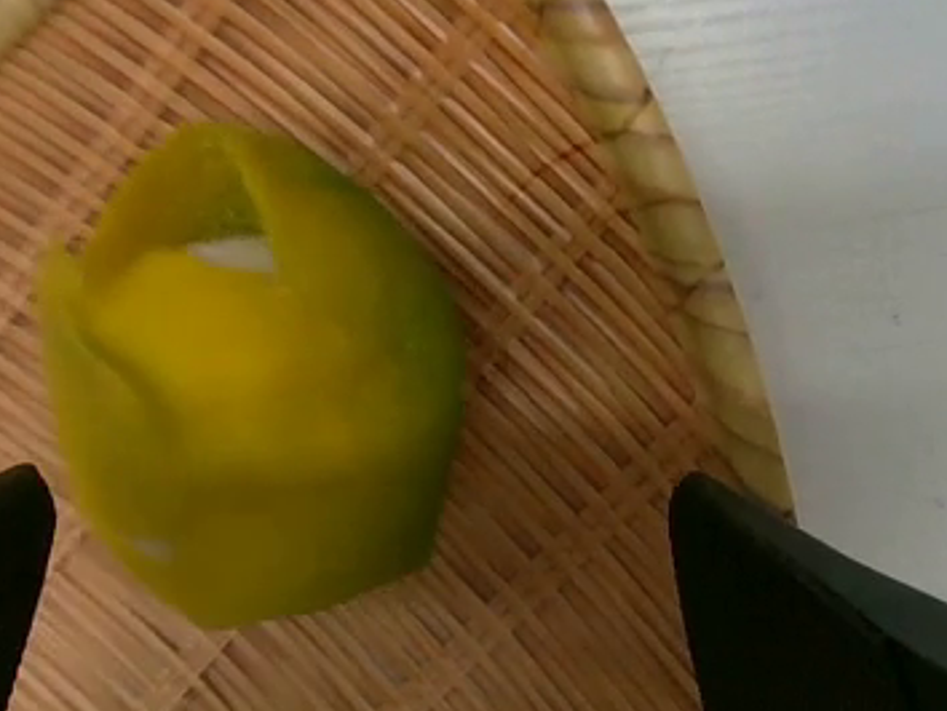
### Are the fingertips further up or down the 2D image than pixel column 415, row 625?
Up

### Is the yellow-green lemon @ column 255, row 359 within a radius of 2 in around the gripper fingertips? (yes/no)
Yes

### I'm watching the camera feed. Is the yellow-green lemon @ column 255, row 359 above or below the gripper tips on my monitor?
Above

